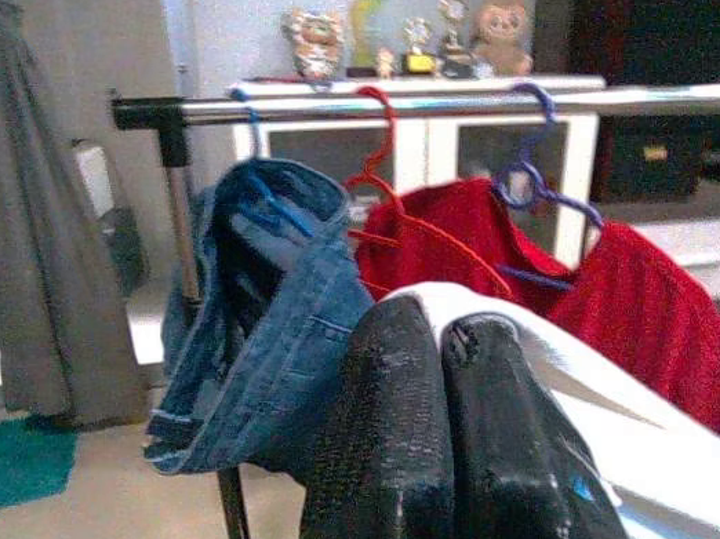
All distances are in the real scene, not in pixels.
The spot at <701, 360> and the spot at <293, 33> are 38.9 inches apart.
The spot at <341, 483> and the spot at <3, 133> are 48.7 inches apart.
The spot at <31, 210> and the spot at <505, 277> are 39.8 inches apart.
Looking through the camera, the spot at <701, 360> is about 16.0 inches away.
